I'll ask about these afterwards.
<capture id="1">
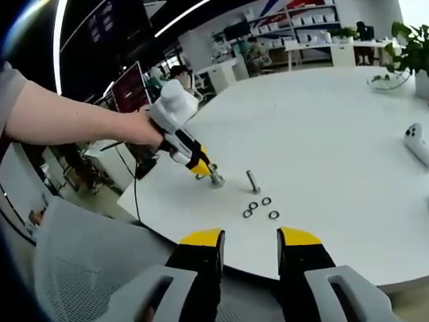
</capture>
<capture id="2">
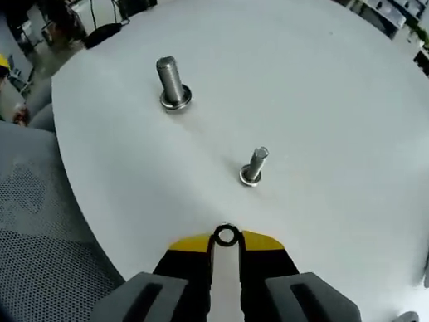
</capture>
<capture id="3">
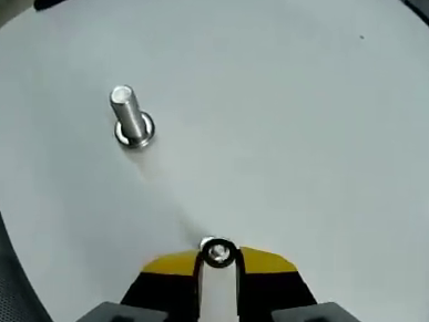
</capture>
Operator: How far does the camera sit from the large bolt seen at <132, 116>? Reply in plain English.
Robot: The z-distance from the camera to the large bolt seen at <132, 116> is 16.8 cm.
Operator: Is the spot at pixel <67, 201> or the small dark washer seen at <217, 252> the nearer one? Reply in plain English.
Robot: Comparing the spot at pixel <67, 201> and the small dark washer seen at <217, 252>, the smaller distance from the camera belongs to the small dark washer seen at <217, 252>.
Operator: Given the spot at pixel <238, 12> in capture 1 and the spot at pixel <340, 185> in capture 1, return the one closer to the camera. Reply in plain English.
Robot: Between the spot at pixel <340, 185> in capture 1 and the spot at pixel <238, 12> in capture 1, the nearer to the camera turns out to be the spot at pixel <340, 185> in capture 1.
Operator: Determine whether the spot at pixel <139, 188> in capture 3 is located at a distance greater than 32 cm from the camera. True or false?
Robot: False
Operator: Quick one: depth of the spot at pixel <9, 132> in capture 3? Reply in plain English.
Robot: Seen from the camera, the spot at pixel <9, 132> in capture 3 lies at a depth of 19.9 cm.
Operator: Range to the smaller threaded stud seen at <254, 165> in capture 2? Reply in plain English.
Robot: The smaller threaded stud seen at <254, 165> in capture 2 sits 12.8 cm from the camera.
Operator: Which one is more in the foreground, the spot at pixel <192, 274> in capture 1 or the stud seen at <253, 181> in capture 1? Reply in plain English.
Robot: The nearer to the camera, of the spot at pixel <192, 274> in capture 1 and the stud seen at <253, 181> in capture 1, is the spot at pixel <192, 274> in capture 1.
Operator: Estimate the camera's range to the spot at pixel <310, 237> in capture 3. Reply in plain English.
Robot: Looking through the camera, the spot at pixel <310, 237> in capture 3 is about 19.4 cm away.
